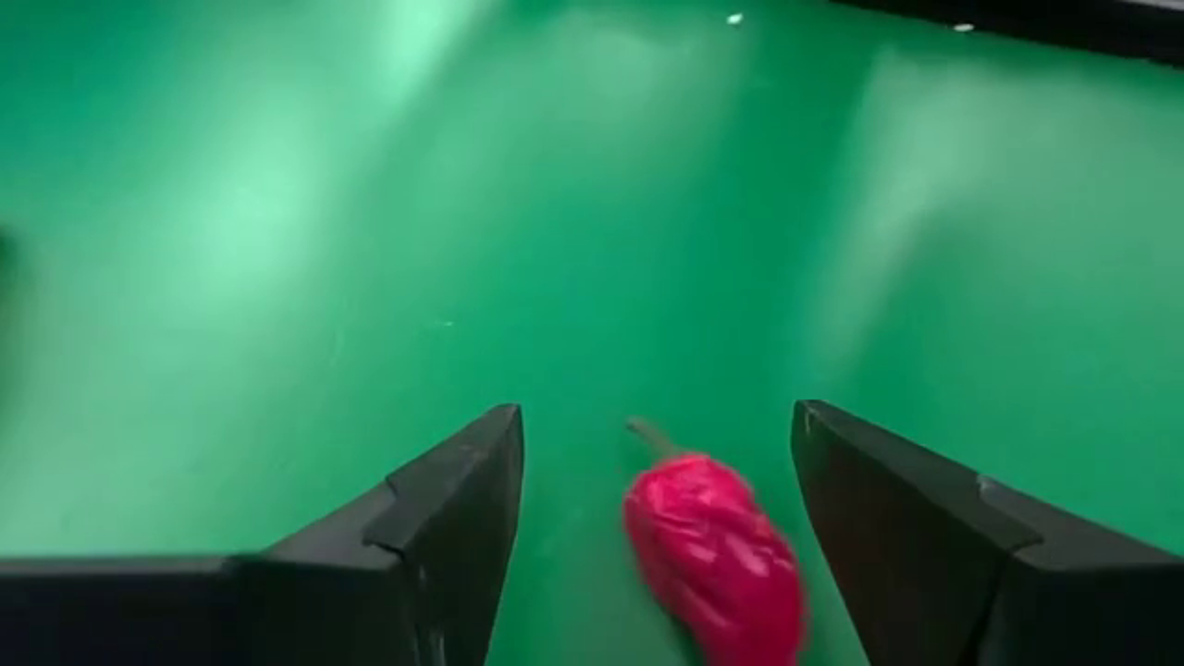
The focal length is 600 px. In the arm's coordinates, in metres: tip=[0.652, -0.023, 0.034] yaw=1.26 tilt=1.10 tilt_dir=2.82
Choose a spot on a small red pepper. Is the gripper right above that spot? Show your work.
Small red pepper: at (713, 554)
Where the gripper would land: (639, 480)
Offset right in the picture ≈ 0.012 m
Offset up in the picture ≈ -0.016 m
Picture right, in the arm's axes = (cos(yaw), sin(yaw)) = (cos(1.26), sin(1.26)) = (0.306, 0.952)
Picture up, in the arm's axes = (-sin(yaw), cos(yaw)) = (-0.952, 0.306)
Move = offset right × picture right + offset up × picture up = 0.012 × (0.306, 0.952) + (-0.016) × (-0.952, 0.306) = (0.019, 0.007) m
New position = tip + move = (0.652, -0.023) + (0.019, 0.007) = (0.671, -0.016) m
Distance to move = √(0.019² + 0.007²) = 0.02025 m
Lined up (within 0.02 m)? 0.02025 ≥ 0.02, so no
